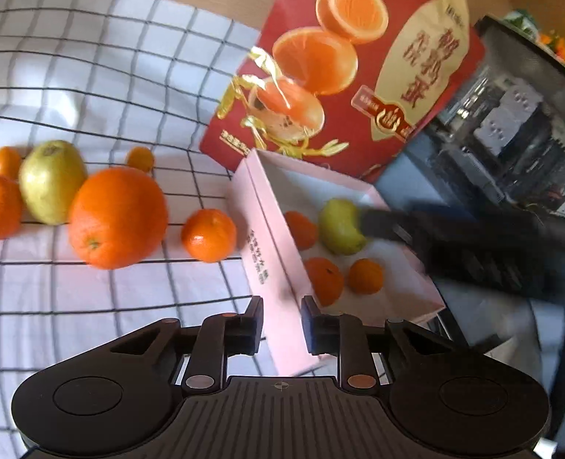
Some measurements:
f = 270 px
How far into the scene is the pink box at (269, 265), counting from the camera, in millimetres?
about 212 mm
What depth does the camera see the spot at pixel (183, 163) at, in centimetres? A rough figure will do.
about 29 cm
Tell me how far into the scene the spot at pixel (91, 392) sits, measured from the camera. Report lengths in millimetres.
about 46 mm
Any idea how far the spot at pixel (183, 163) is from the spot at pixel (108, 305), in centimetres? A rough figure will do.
about 19 cm
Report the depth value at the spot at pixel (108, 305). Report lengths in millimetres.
about 156 mm
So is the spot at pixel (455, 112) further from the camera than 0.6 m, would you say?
no
